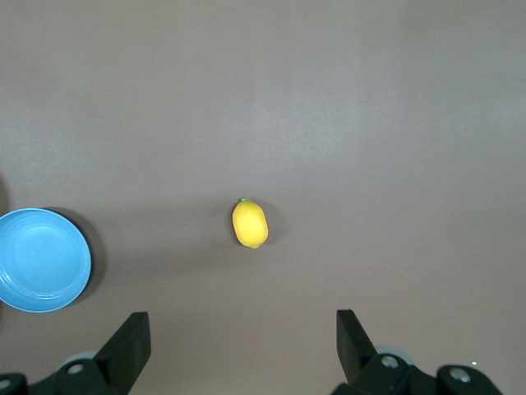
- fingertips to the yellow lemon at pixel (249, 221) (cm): 38.6
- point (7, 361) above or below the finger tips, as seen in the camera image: below
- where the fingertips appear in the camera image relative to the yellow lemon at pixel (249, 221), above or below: below
